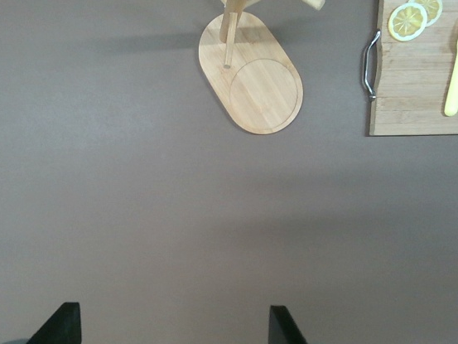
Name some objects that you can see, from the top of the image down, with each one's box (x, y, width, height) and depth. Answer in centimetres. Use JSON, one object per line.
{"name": "lemon slice", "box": [388, 2, 40, 39], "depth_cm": 53.4}
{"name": "wooden cutting board", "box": [199, 12, 104, 122], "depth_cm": 56.4}

